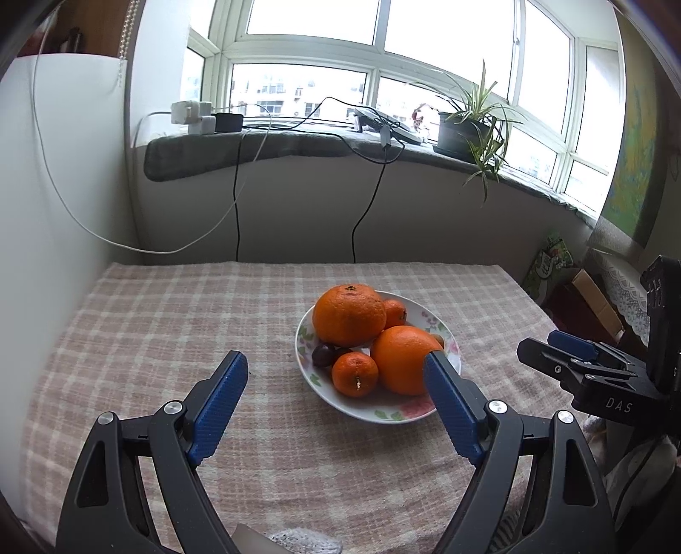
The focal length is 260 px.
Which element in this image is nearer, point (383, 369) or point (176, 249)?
point (383, 369)

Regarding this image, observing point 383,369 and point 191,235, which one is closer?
point 383,369

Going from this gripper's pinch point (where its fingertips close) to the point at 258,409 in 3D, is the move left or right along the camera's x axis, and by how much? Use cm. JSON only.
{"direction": "left", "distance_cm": 7.1}

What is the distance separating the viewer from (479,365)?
28.2 centimetres

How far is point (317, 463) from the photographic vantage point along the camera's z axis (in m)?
0.179

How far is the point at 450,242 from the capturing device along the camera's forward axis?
60.9 centimetres

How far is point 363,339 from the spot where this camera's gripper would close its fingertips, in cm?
11.4

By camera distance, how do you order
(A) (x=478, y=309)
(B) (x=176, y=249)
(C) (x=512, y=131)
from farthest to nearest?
(C) (x=512, y=131) → (B) (x=176, y=249) → (A) (x=478, y=309)

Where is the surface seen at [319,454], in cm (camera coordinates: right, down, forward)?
(-1.4, 14.4, 18.7)

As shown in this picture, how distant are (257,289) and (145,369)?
0.622ft

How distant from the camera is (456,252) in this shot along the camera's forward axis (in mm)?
632

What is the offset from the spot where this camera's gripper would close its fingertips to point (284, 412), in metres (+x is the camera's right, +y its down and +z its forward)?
(-0.046, 0.084, 0.086)

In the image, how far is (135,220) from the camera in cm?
44.1

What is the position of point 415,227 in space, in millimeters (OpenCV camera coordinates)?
(180, -125, 562)

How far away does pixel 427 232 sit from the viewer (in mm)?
576

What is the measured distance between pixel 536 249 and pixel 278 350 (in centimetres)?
88.3

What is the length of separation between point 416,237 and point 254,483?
1.827ft

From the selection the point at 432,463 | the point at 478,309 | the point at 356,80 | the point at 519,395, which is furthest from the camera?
the point at 356,80

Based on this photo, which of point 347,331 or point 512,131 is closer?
point 347,331

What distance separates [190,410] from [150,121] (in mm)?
634

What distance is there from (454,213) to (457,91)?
993 millimetres

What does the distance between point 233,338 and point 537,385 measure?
0.393 metres

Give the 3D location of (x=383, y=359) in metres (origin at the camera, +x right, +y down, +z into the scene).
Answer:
(0.043, 0.067, 0.223)

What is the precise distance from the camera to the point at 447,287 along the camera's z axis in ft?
1.386

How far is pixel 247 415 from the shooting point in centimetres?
20.7

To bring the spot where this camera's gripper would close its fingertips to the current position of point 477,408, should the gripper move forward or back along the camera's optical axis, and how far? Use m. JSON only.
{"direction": "back", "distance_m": 0.059}

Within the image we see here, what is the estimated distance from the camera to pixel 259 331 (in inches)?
11.67
